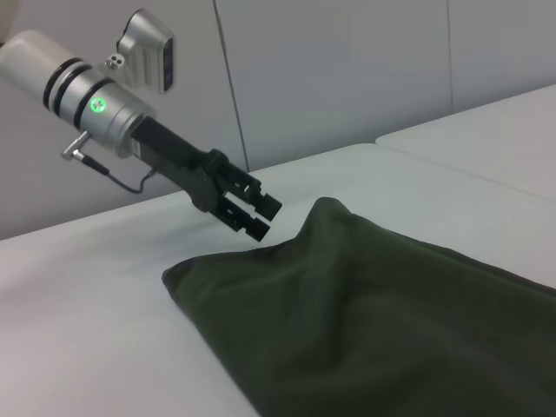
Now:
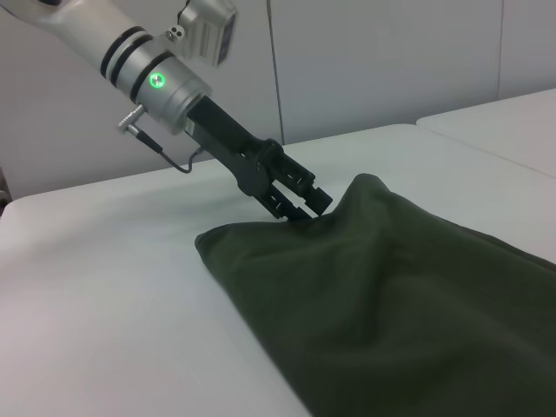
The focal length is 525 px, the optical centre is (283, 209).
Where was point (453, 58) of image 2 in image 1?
[405, 77]
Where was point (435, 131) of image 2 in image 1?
[393, 149]
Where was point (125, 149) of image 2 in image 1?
[88, 187]
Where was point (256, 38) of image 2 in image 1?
[213, 70]
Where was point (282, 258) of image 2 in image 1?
[247, 287]
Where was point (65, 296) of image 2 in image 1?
[31, 343]
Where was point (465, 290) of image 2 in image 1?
[424, 305]
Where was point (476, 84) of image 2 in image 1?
[430, 100]
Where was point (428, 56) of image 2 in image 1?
[382, 76]
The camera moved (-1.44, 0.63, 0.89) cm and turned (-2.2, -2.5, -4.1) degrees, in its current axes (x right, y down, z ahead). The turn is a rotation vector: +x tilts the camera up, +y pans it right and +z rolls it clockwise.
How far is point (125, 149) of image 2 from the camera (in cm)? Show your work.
Match in image 1: (88, 187)
Lens distortion: small
Without the rotation = (88, 187) rotated by (2.2, 2.5, 4.1) degrees = (116, 154)
Disparity in x = 116 - 125 = -9 px, too small to triangulate
Depth ≈ 74.6 cm
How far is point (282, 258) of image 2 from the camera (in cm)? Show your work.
Match in image 1: (247, 287)
Lens distortion: small
Without the rotation = (247, 287) rotated by (2.2, 2.5, 4.1) degrees = (265, 264)
Disparity in x = 265 - 282 = -17 px
Pixels from centre = 265 - 283 = -18 px
Depth = (focal length × move right - pixels from centre × move ahead) / disparity = (525 × (-1.44) - (-18) × 0.89) / (-17) = (-756 - (-16.02)) / (-17) = -739.98 / (-17) = 43.5 cm
